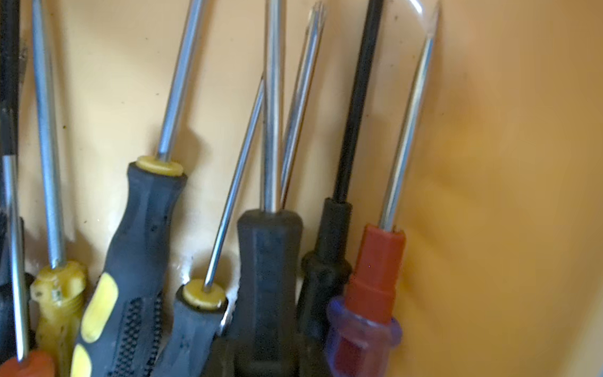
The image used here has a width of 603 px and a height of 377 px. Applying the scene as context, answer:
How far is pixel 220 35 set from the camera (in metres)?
0.107

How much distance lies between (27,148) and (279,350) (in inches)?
4.06

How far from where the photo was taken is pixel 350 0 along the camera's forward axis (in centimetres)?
10.7

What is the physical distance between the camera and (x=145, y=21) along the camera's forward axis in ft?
0.340

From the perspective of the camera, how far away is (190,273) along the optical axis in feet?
0.413

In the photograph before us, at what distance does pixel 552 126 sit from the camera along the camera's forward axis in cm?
7.4

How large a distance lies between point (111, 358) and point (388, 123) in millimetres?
108

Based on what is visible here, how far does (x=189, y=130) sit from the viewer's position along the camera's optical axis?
11.3cm

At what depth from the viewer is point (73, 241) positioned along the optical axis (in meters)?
0.120

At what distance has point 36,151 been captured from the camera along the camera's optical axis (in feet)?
0.361

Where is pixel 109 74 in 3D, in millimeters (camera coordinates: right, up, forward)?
(-63, 35, 107)

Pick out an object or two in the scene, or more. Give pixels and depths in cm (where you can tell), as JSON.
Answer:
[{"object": "yellow-black handle", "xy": [133, 275], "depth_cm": 10.4}, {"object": "black screwdriver", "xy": [268, 275]}, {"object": "storage box", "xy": [564, 110], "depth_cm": 7.2}]

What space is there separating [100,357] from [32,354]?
25 millimetres

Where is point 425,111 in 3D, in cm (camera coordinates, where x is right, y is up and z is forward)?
(3.7, 2.2, 11.3)

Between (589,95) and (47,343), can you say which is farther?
(47,343)

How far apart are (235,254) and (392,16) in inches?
3.43

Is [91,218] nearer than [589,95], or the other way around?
[589,95]
